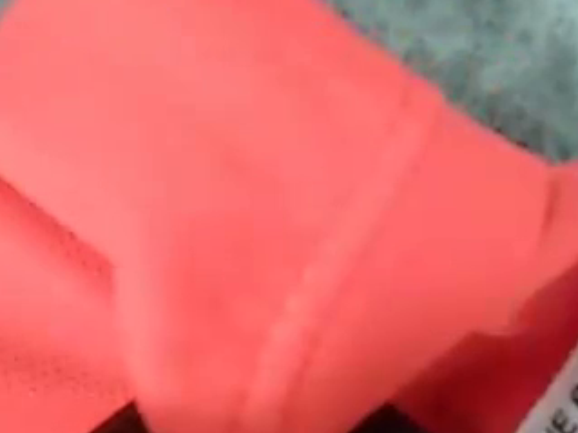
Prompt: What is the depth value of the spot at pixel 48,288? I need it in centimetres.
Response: Somewhere near 12.2 centimetres.

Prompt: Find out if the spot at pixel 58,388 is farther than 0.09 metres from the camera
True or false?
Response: true

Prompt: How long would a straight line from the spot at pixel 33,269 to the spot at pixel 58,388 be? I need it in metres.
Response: About 0.019 metres.

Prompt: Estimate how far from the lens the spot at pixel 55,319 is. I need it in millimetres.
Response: It's 123 millimetres away.

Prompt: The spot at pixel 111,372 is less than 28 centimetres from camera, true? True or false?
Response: true

